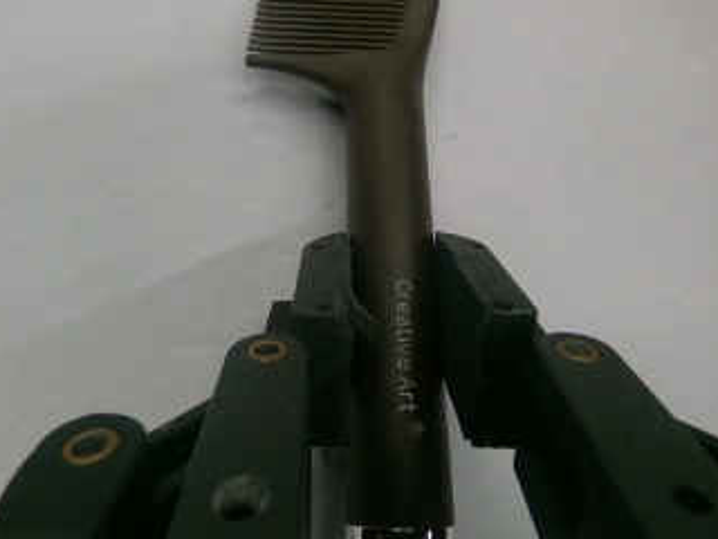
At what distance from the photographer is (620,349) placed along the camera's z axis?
12.8cm

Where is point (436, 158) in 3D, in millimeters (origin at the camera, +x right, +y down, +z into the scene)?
(21, -31, 135)

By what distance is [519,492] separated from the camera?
112mm

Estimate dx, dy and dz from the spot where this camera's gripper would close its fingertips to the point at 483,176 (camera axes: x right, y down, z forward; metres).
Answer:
(0.029, -0.028, 0.025)

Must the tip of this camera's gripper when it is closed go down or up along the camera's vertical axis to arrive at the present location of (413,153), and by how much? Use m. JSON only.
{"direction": "up", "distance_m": 0.026}

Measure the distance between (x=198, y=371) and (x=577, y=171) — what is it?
0.384 feet

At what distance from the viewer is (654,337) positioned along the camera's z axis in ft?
0.43

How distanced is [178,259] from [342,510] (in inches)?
2.57

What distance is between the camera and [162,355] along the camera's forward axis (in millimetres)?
105

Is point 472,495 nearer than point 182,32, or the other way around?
point 472,495

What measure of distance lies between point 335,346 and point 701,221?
0.13m

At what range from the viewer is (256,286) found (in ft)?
0.37

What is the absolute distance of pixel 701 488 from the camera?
49 mm

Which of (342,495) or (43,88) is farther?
(43,88)

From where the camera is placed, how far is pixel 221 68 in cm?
13.1

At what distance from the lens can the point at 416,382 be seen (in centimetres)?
8.4

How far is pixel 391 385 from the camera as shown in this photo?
0.08 meters

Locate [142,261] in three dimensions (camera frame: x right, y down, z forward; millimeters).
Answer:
(-50, -2, 110)

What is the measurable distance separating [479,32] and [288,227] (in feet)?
0.29

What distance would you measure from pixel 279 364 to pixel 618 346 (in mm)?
98

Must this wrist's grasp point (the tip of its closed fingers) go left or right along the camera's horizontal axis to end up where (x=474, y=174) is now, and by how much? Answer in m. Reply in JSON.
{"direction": "right", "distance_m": 0.026}

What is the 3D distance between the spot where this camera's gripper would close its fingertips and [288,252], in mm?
25

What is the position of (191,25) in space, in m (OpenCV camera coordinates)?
(-0.046, -0.068, 0.133)

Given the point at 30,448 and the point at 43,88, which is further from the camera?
the point at 43,88

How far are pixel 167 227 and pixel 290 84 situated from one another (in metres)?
0.05
